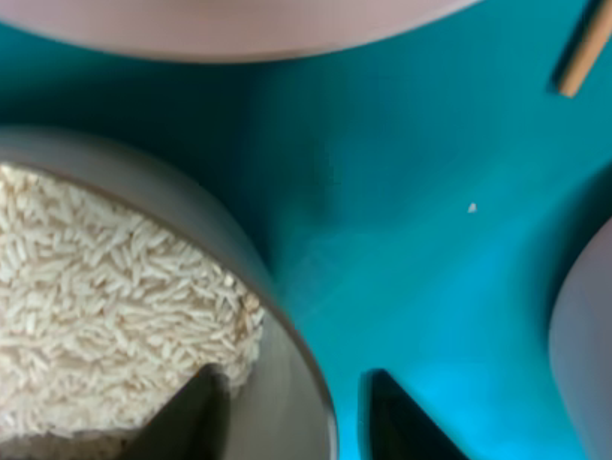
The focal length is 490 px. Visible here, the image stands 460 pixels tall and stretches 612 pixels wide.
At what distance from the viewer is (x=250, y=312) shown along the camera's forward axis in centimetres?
12.5

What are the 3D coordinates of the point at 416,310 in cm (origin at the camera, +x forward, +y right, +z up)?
(13.8, 3.1, -2.3)

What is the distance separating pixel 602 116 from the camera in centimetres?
11.7

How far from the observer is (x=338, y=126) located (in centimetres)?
11.1

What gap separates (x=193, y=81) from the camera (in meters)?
0.103

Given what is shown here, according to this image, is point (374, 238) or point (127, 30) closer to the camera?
point (127, 30)

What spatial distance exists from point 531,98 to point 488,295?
0.055 m

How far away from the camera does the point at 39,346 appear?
0.404ft

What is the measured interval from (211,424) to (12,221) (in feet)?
0.224

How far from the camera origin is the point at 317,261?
0.418ft

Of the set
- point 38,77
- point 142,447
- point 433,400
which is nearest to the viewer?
point 142,447

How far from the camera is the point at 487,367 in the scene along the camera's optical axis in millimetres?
150

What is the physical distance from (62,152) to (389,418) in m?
0.082

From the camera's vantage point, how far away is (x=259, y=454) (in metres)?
0.139

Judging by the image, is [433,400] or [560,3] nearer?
[560,3]

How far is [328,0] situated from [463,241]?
0.072 metres

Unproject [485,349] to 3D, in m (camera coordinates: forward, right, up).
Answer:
(0.147, 0.054, -0.036)

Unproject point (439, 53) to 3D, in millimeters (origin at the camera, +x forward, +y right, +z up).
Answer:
(106, 29, 39)

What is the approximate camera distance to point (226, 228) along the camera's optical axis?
10.9 cm

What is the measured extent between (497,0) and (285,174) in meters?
0.059

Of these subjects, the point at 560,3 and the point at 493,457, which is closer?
the point at 560,3

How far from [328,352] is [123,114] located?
8.5 centimetres

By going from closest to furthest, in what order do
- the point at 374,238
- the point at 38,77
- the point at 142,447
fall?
the point at 142,447 → the point at 38,77 → the point at 374,238
